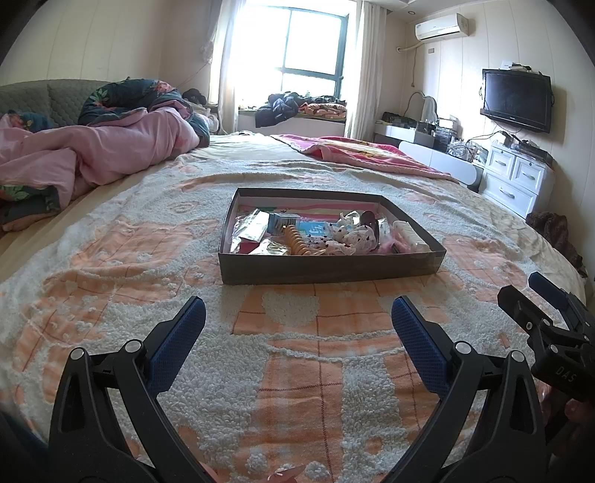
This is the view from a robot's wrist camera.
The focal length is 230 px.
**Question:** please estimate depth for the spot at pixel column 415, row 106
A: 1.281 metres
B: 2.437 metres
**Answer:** B

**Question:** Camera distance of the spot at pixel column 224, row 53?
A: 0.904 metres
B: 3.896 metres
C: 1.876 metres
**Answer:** C

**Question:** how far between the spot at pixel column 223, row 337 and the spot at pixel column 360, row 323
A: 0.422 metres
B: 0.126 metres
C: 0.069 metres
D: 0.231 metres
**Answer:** B

